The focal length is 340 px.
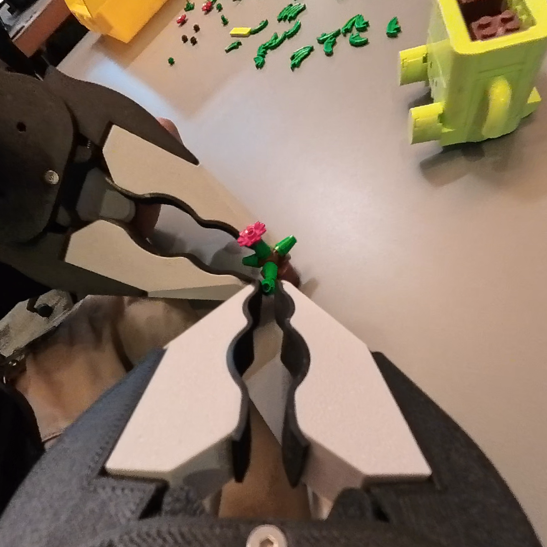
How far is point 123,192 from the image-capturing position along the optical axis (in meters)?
0.16

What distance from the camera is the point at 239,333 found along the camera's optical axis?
99 millimetres

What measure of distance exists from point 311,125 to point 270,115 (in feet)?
0.15

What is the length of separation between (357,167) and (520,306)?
11.5cm

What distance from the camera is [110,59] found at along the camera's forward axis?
0.58 metres

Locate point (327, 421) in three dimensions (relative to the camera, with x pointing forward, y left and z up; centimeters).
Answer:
(7.0, -1.2, -3.3)

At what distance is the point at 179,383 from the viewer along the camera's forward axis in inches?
3.15

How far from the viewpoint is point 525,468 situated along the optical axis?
3.98 inches

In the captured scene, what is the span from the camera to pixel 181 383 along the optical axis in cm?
8.0

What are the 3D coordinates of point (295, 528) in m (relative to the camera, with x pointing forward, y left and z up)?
(0.048, -0.003, -0.040)

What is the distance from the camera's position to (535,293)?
12.7 centimetres

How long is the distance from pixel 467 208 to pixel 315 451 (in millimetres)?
139

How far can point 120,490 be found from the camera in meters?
0.06

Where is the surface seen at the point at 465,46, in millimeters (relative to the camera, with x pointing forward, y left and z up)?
(145, -75, 87)

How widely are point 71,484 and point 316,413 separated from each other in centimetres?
5.0

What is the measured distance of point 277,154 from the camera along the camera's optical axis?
9.71 inches
